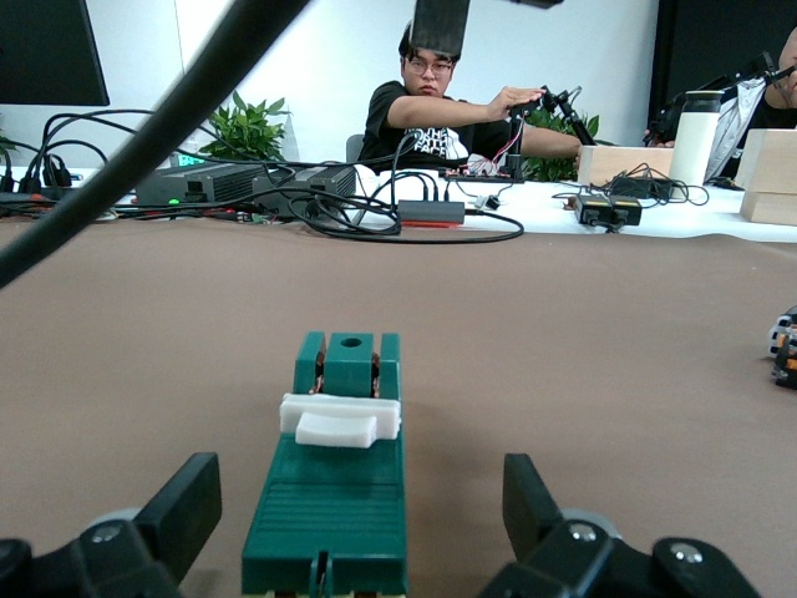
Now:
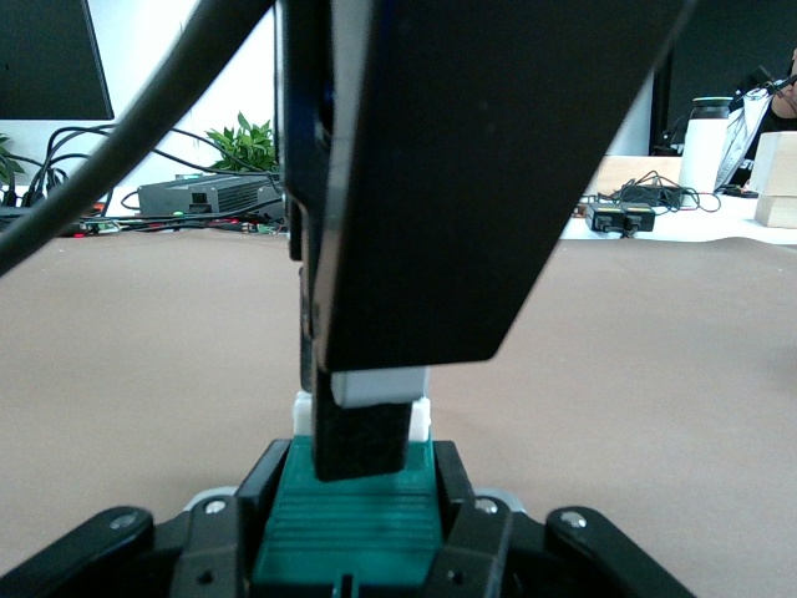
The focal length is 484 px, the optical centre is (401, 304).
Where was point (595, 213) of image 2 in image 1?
[584, 207]
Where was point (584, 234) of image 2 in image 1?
[572, 228]
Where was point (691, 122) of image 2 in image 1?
[683, 115]
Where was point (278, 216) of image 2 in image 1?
[272, 206]
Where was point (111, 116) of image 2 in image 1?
[106, 102]
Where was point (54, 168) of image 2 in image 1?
[50, 154]
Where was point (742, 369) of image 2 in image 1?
[700, 367]
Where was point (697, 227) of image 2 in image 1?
[683, 221]
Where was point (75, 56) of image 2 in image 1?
[70, 41]
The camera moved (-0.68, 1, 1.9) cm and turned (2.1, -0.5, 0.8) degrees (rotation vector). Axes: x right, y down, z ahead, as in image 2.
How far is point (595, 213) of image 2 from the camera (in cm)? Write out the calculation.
Match in image 1: (584, 207)
Lens distortion: small
With the camera's turn undone = (584, 207) rotated by (-2.1, 0.5, -0.8) degrees = (586, 222)
Shift in x = 586 - 595 = -9 px, too small to triangulate
Depth by eye ≈ 71.6 cm
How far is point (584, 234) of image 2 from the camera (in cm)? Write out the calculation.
Match in image 1: (572, 228)
Lens distortion: small
With the camera's turn undone = (572, 228) rotated by (-2.1, 0.5, -0.8) degrees = (575, 243)
Shift in x = 575 - 584 = -9 px, too small to triangulate
Depth by eye ≈ 70.4 cm
